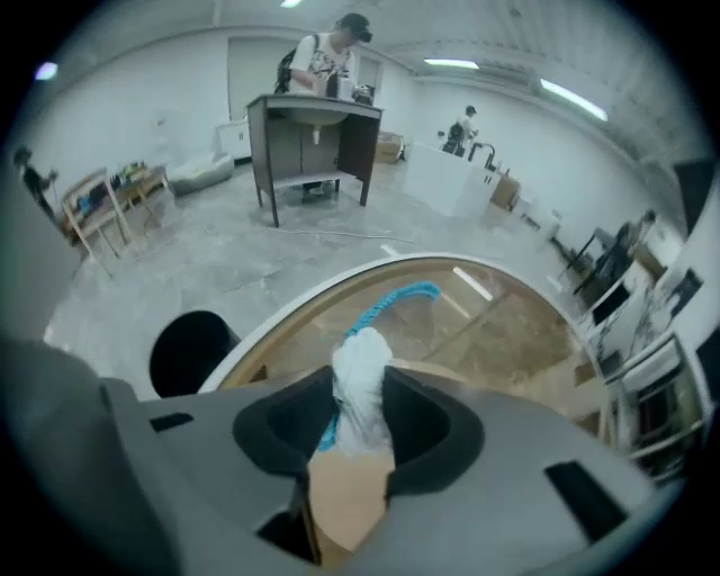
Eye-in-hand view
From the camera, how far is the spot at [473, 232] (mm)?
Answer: 1355mm
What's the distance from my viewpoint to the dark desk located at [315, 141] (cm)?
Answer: 87.2cm
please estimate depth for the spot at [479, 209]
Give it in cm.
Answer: 185.1cm
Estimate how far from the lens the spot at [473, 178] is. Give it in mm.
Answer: 1267mm
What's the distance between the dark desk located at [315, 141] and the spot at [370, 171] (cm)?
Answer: 44.0cm
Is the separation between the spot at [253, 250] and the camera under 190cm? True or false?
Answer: true
